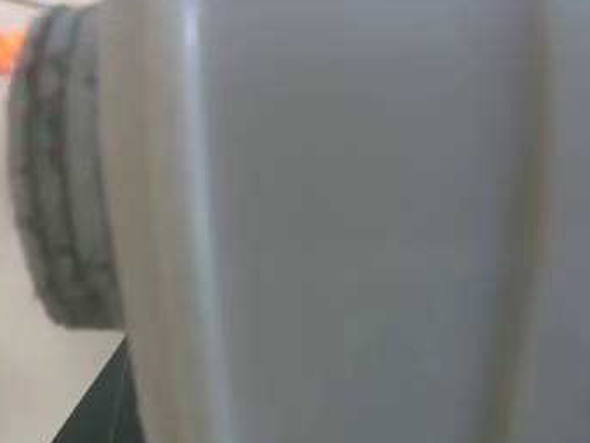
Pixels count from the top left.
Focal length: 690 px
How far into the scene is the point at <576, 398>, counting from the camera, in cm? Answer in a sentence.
The estimated depth of the point at <576, 398> from the camera is 5.1 cm.
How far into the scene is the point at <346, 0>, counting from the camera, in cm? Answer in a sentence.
The estimated depth of the point at <346, 0> from the camera is 4.7 cm.
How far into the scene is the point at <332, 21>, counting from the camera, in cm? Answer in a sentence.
The estimated depth of the point at <332, 21> from the camera is 4.7 cm.
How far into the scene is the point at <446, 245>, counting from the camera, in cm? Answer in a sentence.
The estimated depth of the point at <446, 245> from the camera is 4.8 cm.
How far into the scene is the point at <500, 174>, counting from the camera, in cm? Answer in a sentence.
The estimated depth of the point at <500, 174> from the camera is 4.8 cm.
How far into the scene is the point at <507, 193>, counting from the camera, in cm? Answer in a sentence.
The estimated depth of the point at <507, 193> from the camera is 4.8 cm.
